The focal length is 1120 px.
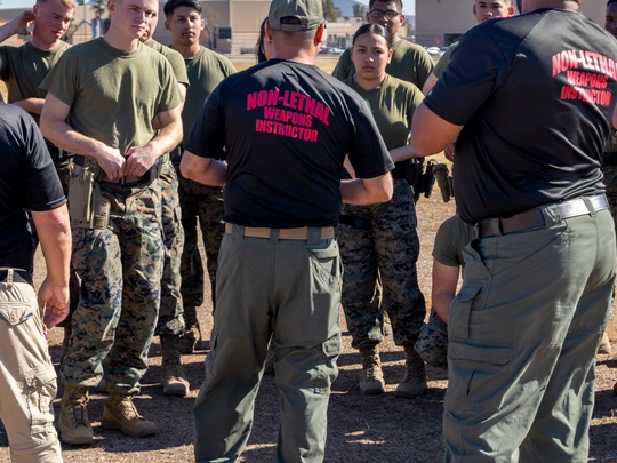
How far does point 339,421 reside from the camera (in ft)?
22.1

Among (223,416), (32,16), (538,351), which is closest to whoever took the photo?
(538,351)

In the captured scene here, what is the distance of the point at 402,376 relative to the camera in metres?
7.74

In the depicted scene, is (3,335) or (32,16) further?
(32,16)

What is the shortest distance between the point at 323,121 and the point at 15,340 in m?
1.56

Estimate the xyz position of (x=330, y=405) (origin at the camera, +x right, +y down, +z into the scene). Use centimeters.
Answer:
(14, 110, 707)

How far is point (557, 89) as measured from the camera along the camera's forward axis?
12.6 ft

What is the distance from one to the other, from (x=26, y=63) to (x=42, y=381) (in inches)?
135

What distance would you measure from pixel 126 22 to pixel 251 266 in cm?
202

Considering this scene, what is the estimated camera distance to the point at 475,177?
156 inches

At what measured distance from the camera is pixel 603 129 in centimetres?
407

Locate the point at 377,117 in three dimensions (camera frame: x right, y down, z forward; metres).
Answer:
(0.44, -0.72, 7.17)

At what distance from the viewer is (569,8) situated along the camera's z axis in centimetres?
403

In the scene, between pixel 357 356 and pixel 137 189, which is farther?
pixel 357 356

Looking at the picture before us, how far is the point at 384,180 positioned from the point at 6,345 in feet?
5.82

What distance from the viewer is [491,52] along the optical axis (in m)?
3.82

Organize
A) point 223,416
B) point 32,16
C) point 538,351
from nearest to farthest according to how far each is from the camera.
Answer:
1. point 538,351
2. point 223,416
3. point 32,16

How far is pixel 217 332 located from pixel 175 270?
2.22 meters

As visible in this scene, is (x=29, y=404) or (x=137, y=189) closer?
(x=29, y=404)

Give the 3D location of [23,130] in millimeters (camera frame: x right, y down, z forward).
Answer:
(-1101, -388, 4331)

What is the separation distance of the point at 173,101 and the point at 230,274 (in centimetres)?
192

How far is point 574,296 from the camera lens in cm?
390

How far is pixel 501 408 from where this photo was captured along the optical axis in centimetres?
384
